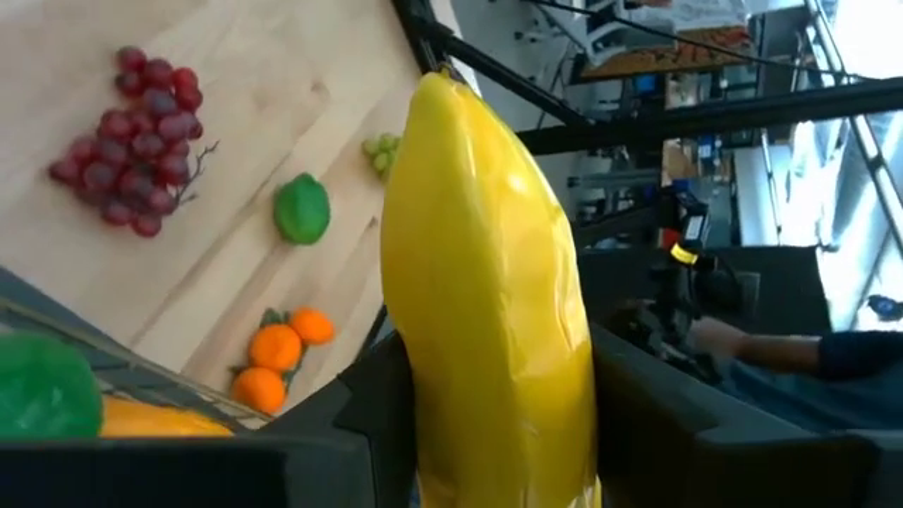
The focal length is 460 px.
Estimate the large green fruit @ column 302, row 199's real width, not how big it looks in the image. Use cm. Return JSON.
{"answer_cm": 5.1}
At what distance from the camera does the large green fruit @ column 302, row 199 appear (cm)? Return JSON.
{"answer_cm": 43.3}
